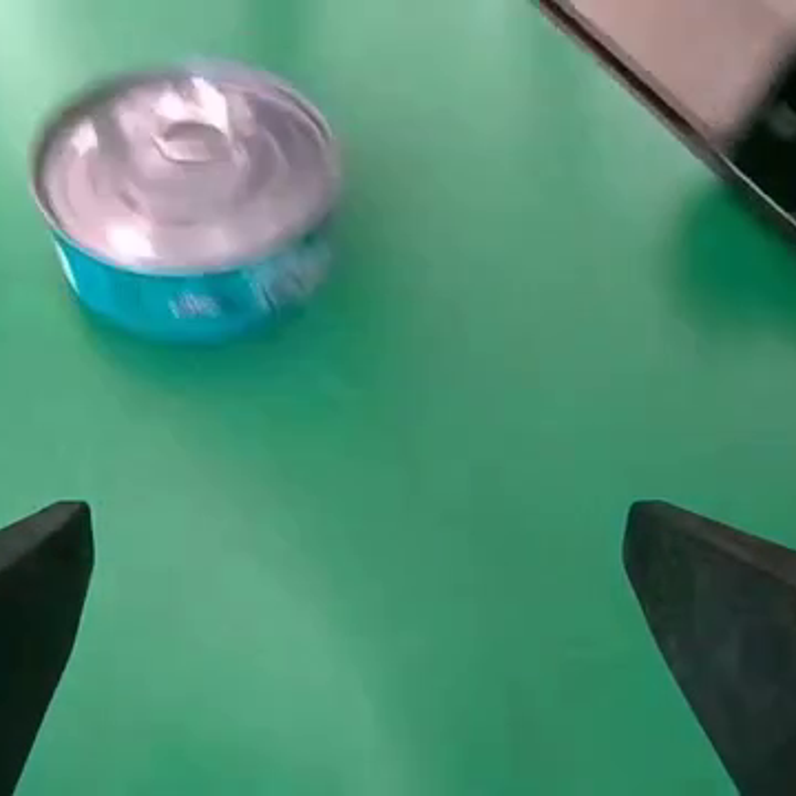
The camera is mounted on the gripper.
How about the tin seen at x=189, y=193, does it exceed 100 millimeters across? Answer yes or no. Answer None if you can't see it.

no

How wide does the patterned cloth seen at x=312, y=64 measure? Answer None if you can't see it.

None

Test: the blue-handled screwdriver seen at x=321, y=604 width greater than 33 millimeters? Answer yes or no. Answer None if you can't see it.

None

